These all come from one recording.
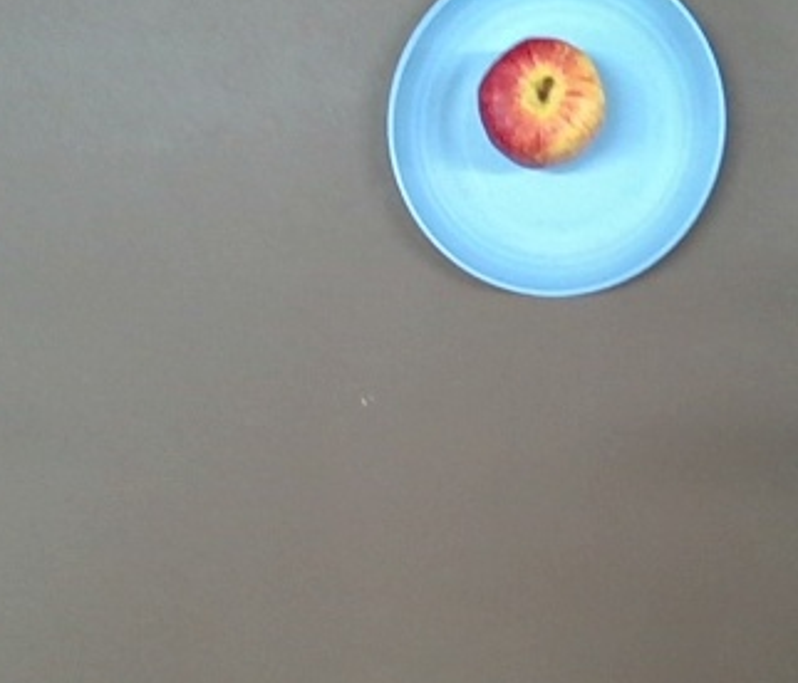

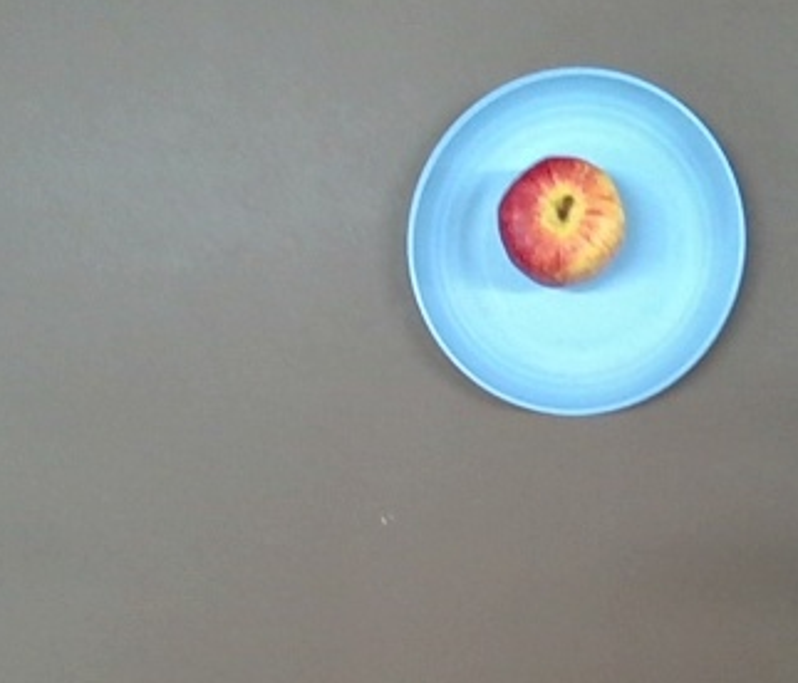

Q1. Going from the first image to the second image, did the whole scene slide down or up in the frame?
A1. Down

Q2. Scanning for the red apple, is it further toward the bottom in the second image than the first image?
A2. Yes

